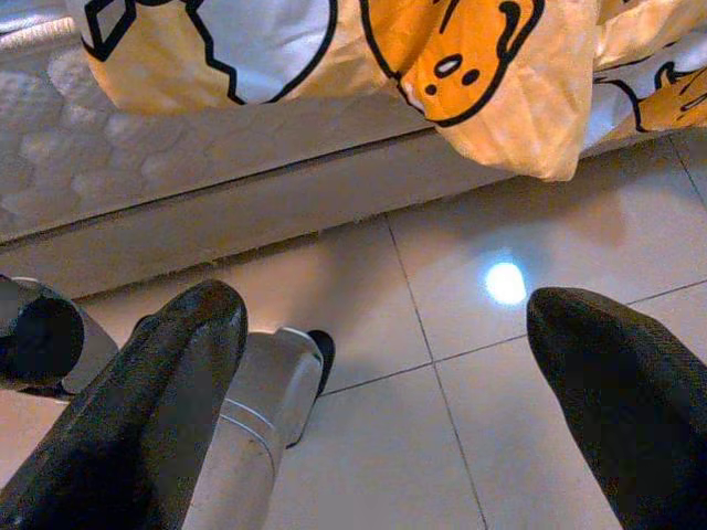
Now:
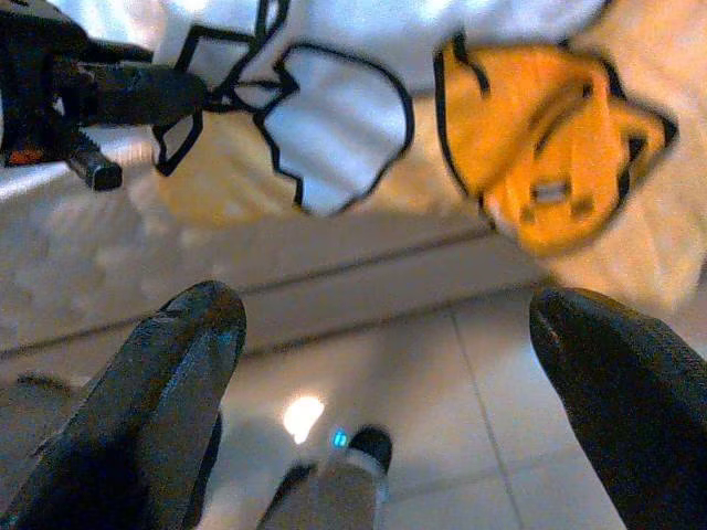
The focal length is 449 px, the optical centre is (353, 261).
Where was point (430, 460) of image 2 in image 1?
[369, 358]
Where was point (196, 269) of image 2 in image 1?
[130, 168]
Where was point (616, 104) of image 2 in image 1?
out of view
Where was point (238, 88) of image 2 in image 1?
out of view
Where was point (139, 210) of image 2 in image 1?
[63, 94]
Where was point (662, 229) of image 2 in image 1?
[537, 97]
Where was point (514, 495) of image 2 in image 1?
[443, 382]
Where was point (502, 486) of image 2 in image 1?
[432, 376]
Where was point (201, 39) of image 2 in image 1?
out of view
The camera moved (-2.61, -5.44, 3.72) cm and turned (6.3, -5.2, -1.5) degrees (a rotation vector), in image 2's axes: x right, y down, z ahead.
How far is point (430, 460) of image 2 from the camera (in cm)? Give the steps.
Match in image 1: (369, 358)
Lens distortion: small
With the camera's turn undone = (369, 358) rotated by (-6.3, 5.2, 1.5) degrees = (408, 413)
Parallax in y = 413 - 460 = -47 px
Pixels from centre = 413 - 261 = 152 px
Depth = (focal length * move down - pixels from centre * move ahead) / parallax = (449 * (-5.44) - 152 * 3.72) / (-47) = (-2442.56 - 565.44) / (-47) = -3008 / (-47) = 64.0 cm
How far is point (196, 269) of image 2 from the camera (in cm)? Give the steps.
Match in image 1: (130, 168)
Lens distortion: small
With the camera's turn undone = (130, 168) rotated by (-6.3, 5.2, 1.5) degrees = (184, 216)
Parallax in y = 216 - 269 = -53 px
Pixels from centre = 216 - 261 = -45 px
Depth = (focal length * move down - pixels from centre * move ahead) / parallax = (449 * (-5.44) - (-45) * 3.72) / (-53) = (-2442.56 - (-167.4)) / (-53) = -2275.16 / (-53) = 42.9 cm
